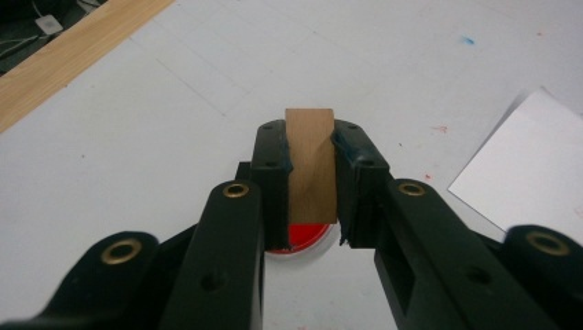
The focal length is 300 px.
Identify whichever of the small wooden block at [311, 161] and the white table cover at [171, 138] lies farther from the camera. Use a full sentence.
Comparing the white table cover at [171, 138] and the small wooden block at [311, 161], the more distant object is the white table cover.
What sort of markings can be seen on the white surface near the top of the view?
faint straight lines and small coloured specks
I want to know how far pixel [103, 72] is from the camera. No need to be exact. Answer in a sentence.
The distance between the camera and pixel [103, 72] comes out to 12 inches.
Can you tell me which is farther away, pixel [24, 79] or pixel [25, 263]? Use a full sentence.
Comparing pixel [24, 79] with pixel [25, 263], the object at greater depth is pixel [24, 79].
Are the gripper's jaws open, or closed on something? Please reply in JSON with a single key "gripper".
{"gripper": "closed on something"}
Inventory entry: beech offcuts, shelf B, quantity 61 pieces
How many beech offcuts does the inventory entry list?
61 pieces
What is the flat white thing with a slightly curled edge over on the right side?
It looks like a sheet of white paper.
